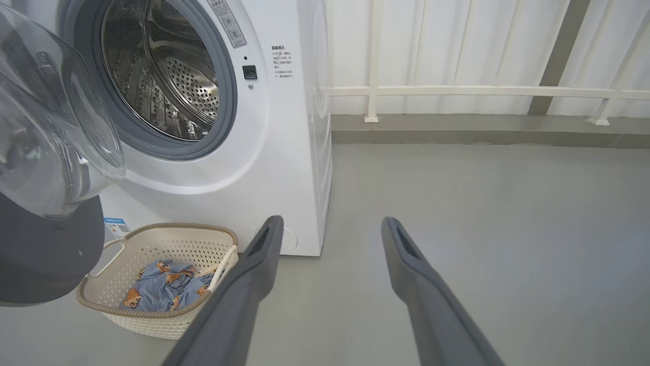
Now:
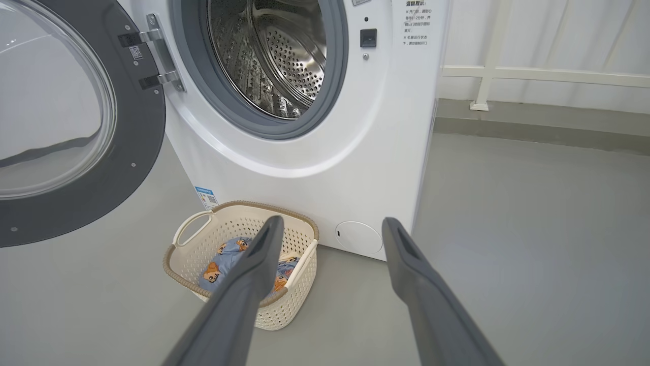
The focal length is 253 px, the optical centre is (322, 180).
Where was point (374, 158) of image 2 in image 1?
[272, 166]
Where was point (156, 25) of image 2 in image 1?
[49, 61]
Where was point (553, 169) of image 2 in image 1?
[429, 162]
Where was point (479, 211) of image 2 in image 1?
[375, 202]
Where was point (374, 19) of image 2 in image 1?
[251, 58]
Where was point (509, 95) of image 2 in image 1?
[394, 108]
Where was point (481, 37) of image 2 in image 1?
[365, 62]
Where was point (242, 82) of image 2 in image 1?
[145, 110]
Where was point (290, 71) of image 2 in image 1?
[195, 97]
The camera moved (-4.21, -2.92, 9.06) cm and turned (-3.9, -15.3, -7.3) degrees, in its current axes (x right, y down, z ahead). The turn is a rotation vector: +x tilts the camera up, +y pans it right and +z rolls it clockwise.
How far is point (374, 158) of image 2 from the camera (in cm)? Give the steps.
Same point in image 1: (272, 166)
Lens distortion: small
Without the rotation = (272, 166) rotated by (3.9, 15.3, 7.3) degrees = (343, 147)
Parallax in x = 343 − 374 = -31 px
Pixels from centre = 343 − 322 = 21 px
Depth = (focal length × move right − pixels from centre × move ahead) ÷ parallax = (253 × (-4.21) − 21 × 9.06) ÷ (-31) = (-1065.13 − 190.26) ÷ (-31) = -1255.39 ÷ (-31) = 40.5 cm
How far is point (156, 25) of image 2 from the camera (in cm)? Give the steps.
Same point in image 1: (49, 61)
Lens distortion: too large to triangulate
Depth ≈ 43.7 cm
